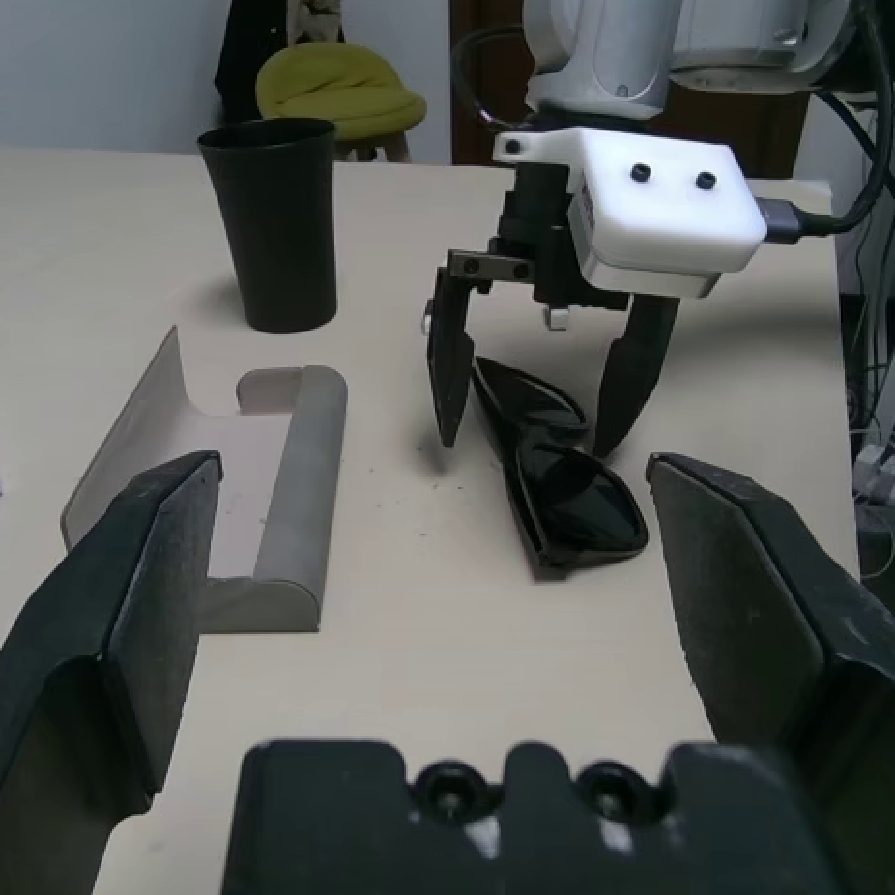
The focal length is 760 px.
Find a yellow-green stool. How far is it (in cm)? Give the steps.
Pixel: (345, 84)
Endpoints: (272, 58), (405, 132)
Size in pixels = √((405 − 272)² + (132 − 58)²) = 152 px
True size ≈ 36.4 cm
Distance = focal length × true size / size in pixels = 760 × 36.4 / 152 = 182.0 cm
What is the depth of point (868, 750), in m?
0.08
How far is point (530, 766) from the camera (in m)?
0.06
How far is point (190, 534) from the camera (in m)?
0.11
